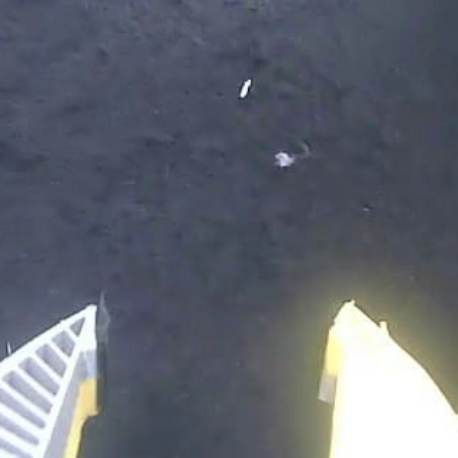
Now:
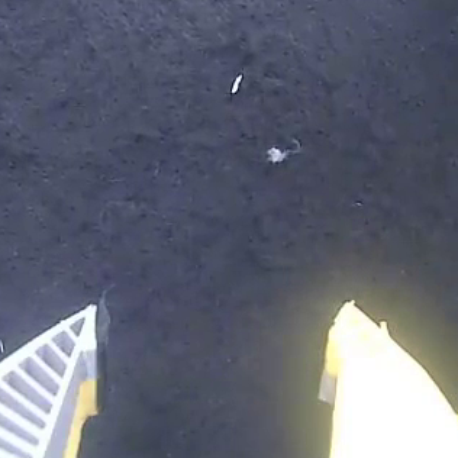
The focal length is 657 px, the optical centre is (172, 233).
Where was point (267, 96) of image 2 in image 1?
[277, 101]
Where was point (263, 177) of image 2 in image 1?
[272, 182]
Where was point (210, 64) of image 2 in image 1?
[221, 68]
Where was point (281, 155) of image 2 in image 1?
[289, 160]
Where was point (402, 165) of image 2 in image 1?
[409, 171]
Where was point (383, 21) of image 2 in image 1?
[392, 26]
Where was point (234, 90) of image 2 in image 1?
[243, 95]
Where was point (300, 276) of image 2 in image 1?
[307, 280]
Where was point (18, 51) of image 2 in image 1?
[28, 53]
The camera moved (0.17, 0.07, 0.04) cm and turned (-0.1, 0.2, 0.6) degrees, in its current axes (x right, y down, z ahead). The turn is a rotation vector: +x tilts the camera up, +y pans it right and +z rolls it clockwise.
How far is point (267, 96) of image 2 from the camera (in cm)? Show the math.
In image 1: (277, 101)
Lens distortion: small
Corrected for the turn = (277, 101) rotated by (0.1, -0.2, -0.6) degrees = (273, 99)
Shift in x = 273 - 267 = 6 px, too small to triangulate
Depth by eye ≈ 22.9 cm
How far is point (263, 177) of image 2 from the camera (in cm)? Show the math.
In image 1: (272, 182)
Lens distortion: small
Corrected for the turn = (272, 182) rotated by (0.1, -0.2, -0.6) degrees = (269, 180)
Shift in x = 269 - 263 = 6 px, too small to triangulate
Depth by eye ≈ 21.8 cm
